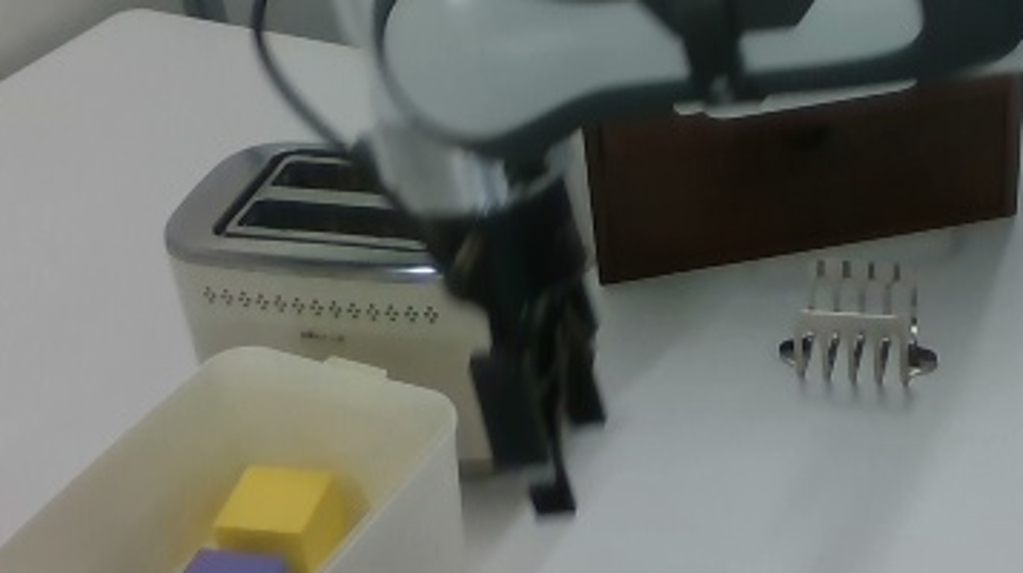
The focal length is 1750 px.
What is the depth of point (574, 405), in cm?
94.0
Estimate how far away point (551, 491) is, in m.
0.845
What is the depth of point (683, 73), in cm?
64.0
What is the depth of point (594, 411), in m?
0.940
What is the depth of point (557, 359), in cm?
84.9
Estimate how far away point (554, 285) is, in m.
0.832
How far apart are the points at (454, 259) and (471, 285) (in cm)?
1.5
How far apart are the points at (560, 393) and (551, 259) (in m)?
0.067
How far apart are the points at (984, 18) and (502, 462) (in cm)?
33.7
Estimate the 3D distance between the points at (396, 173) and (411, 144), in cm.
2.4
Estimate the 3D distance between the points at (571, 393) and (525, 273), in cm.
13.4
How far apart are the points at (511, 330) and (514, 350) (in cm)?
1.1
